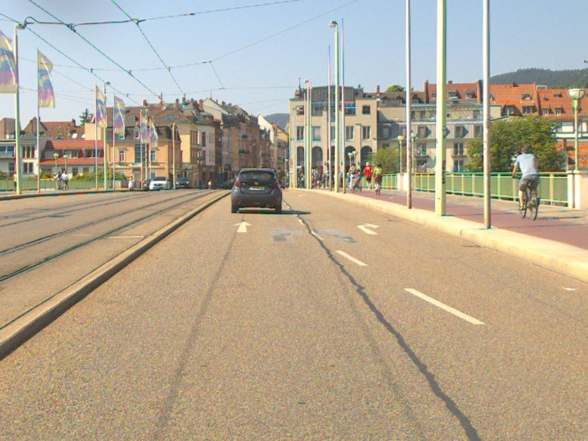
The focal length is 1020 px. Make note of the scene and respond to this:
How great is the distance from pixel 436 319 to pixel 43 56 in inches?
2596

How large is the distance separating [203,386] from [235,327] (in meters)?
2.68

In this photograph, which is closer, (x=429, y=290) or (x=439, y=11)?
(x=429, y=290)

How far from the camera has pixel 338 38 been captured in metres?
67.0

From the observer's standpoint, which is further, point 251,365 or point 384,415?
point 251,365

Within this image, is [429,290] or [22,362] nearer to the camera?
[22,362]

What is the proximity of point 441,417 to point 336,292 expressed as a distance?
625 cm

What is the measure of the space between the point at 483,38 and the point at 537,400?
55.3ft

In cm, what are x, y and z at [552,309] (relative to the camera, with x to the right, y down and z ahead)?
(280, 92, 1130)

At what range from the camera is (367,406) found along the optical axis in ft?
22.3

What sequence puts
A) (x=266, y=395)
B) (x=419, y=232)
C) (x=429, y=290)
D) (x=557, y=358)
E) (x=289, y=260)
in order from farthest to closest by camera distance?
1. (x=419, y=232)
2. (x=289, y=260)
3. (x=429, y=290)
4. (x=557, y=358)
5. (x=266, y=395)

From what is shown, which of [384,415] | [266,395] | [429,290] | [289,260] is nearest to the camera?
[384,415]

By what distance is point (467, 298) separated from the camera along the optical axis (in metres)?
12.4

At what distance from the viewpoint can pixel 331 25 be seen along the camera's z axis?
67.0 metres

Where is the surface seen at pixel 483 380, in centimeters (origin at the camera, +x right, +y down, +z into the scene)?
(138, 111, 762)

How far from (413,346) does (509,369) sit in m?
1.14

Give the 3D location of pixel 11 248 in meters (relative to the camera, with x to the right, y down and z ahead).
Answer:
(-5.13, 0.48, 18.42)

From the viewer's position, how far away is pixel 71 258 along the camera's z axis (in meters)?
16.2

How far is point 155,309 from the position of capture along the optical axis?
36.3ft

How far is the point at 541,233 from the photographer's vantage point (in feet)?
68.6

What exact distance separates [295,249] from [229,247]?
4.24ft

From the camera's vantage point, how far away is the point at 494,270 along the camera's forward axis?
51.4 feet

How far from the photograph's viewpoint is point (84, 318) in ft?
33.6
